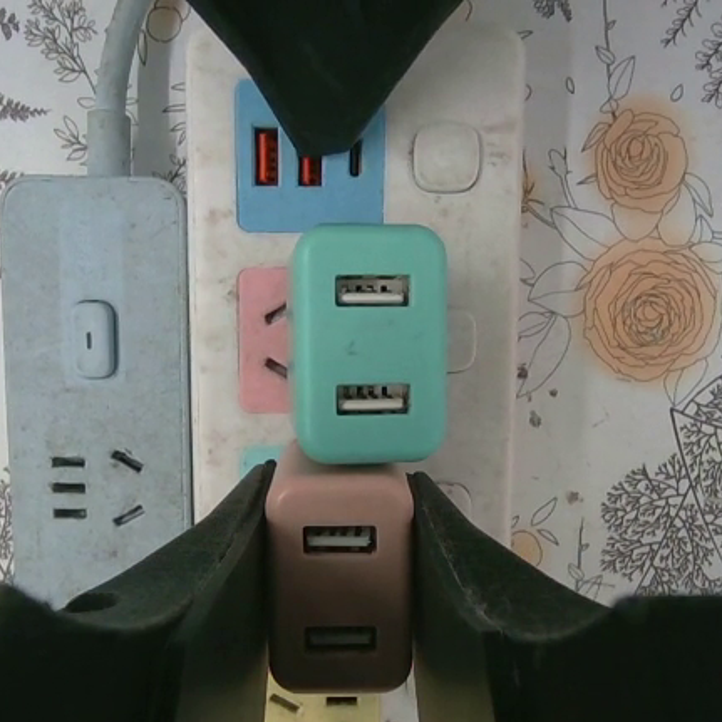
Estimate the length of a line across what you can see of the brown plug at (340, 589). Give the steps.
True size ≈ 3.9 cm
Edges: (340, 468), (340, 691)
Apparent size = 691 - 468 = 223 px
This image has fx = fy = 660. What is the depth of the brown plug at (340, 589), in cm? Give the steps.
Distance = focal length * true size / apparent size = 660 * 3.9 / 223 = 11.5 cm
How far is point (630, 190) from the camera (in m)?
0.183
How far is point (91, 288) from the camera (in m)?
0.154
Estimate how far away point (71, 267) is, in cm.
15.3
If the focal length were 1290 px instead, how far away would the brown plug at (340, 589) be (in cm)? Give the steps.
Distance = focal length * true size / apparent size = 1290 * 3.9 / 223 = 22.6 cm
